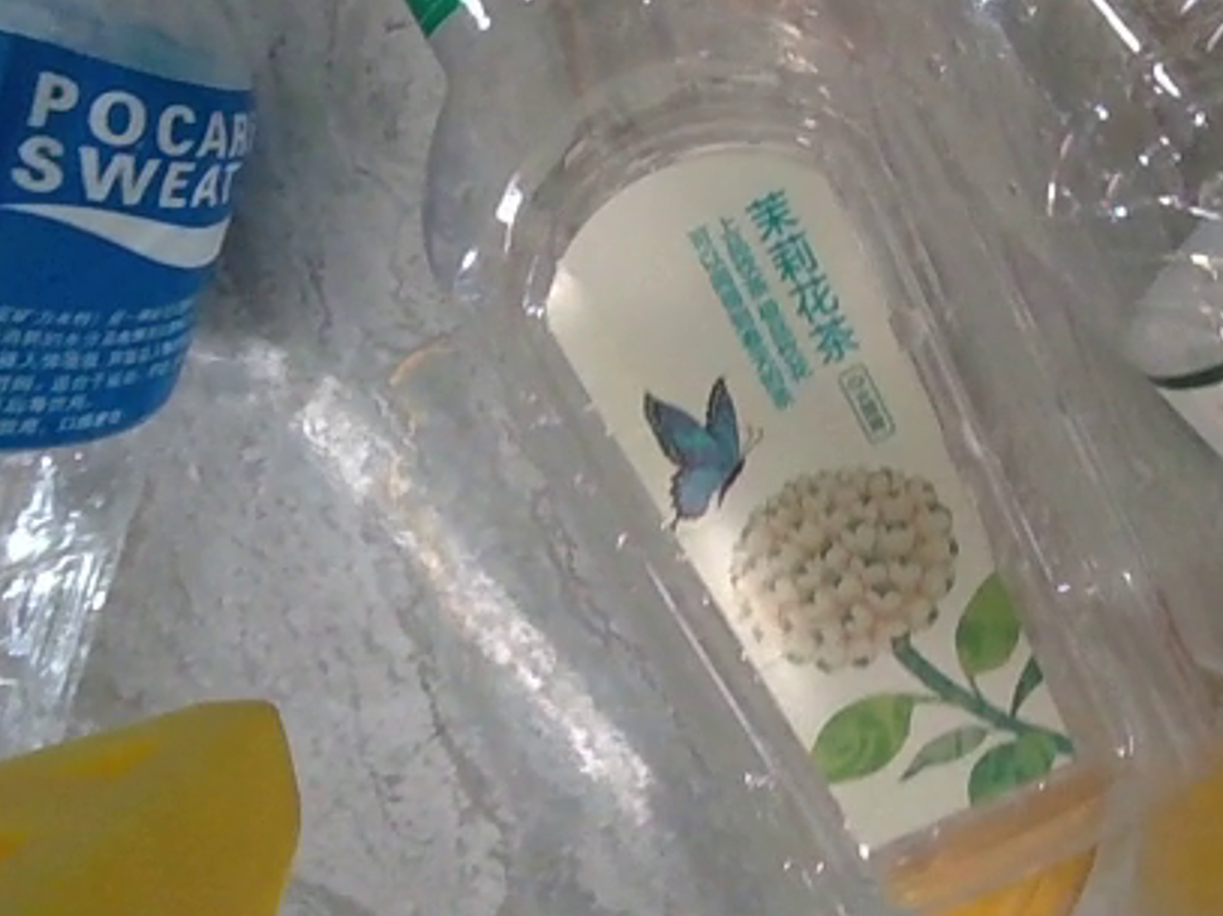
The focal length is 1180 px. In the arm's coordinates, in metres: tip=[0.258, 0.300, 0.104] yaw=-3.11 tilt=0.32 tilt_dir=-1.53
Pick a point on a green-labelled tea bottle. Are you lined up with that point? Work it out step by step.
Green-labelled tea bottle: at (776, 485)
Spot straight below the gripper: (775, 607)
Error right in the picture ≈ 0.000 m
Error up in the picture ≈ 0.013 m
Picture right, in the arm's axes = (cos(yaw), sin(yaw)) = (cos(-3.11), sin(-3.11)) = (-1.000, -0.032)
Picture up, in the arm's axes = (-sin(yaw), cos(yaw)) = (0.032, -1.000)
Move = error right × picture right + error up × picture up = 0.000 × (-1.000, -0.032) + 0.013 × (0.032, -1.000) = (0.000, -0.013) m
Target = tip + move = (0.258, 0.300) + (0.000, -0.013) = (0.258, 0.287) m
Distance to move = √(0.000² + (-0.013)²) = 0.013 m
Lined up (within 0.02 m)? 0.013 < 0.02, so yes
